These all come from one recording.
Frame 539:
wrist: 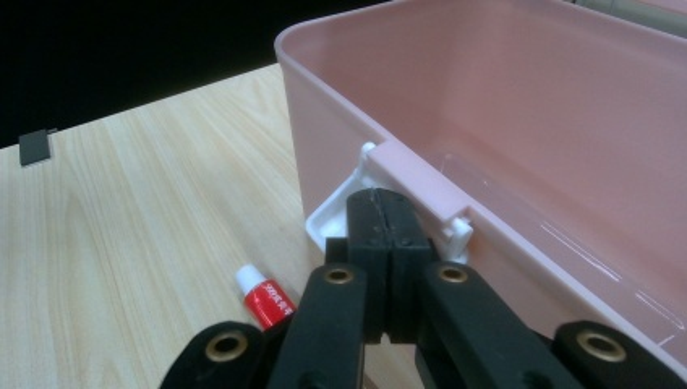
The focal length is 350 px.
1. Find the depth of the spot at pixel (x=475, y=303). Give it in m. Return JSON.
{"answer_m": 0.061}
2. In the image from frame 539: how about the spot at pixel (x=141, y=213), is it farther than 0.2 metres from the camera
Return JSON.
{"answer": true}
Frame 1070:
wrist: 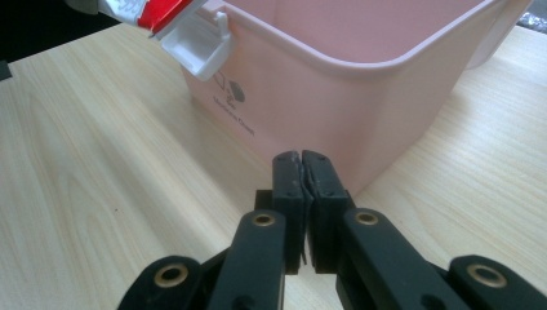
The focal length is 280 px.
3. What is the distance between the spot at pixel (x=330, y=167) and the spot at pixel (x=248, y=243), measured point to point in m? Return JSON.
{"answer_m": 0.042}
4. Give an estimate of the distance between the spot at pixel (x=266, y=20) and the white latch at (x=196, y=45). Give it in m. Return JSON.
{"answer_m": 0.186}
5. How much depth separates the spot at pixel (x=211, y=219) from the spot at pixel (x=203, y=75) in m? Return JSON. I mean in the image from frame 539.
{"answer_m": 0.200}
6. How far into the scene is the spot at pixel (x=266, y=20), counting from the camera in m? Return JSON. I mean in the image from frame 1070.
{"answer_m": 0.321}
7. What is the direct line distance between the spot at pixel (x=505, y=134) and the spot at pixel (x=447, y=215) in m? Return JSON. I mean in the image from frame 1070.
{"answer_m": 0.114}
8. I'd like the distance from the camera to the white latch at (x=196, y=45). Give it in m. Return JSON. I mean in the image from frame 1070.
{"answer_m": 0.163}
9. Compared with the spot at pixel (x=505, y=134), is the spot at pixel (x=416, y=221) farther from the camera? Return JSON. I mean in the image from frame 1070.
{"answer": false}
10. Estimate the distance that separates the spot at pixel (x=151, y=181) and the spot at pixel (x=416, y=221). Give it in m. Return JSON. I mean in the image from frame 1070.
{"answer_m": 0.210}
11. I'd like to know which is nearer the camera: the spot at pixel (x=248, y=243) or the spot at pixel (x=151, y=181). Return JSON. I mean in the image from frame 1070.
{"answer": "spot at pixel (x=248, y=243)"}
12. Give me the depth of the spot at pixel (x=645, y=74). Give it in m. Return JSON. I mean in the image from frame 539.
{"answer_m": 0.173}
